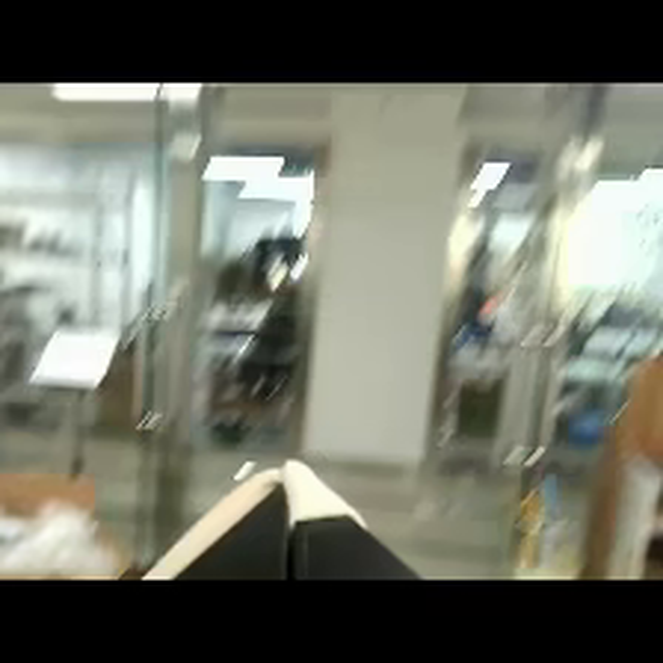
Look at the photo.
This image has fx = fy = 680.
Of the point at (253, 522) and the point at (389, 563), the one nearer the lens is the point at (389, 563).
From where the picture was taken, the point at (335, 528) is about 6.2 inches away.
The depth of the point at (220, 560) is 5.4 inches.
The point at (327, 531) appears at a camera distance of 6.1 inches.
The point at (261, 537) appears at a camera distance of 6.0 inches.
